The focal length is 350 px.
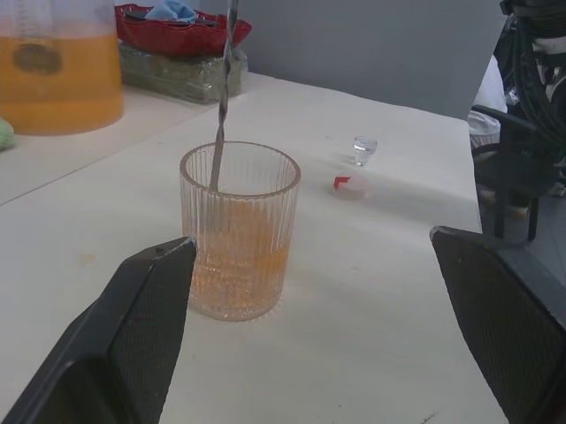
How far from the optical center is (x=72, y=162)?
0.369m

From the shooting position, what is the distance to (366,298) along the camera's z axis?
9.91 inches

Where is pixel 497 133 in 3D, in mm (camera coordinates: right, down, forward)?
(722, -252, 1153)

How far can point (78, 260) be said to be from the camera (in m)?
0.252

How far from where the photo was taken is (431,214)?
1.184 ft

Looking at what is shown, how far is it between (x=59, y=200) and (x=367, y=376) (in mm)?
290

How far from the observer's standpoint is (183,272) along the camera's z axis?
0.293ft

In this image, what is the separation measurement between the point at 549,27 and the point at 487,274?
0.266 metres

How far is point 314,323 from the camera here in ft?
0.753

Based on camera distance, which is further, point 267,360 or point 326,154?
point 326,154

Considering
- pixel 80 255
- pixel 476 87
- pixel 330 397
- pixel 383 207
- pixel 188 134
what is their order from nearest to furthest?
pixel 330 397 → pixel 80 255 → pixel 383 207 → pixel 188 134 → pixel 476 87

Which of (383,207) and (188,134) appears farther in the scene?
(188,134)

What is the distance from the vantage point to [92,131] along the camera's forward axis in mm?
435

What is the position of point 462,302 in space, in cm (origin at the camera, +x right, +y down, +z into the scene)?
(4.4, 2.3, 8.5)

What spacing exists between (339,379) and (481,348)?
0.138 metres

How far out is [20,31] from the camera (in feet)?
1.117

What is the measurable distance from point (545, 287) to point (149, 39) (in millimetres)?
546

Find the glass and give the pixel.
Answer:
(239, 230)
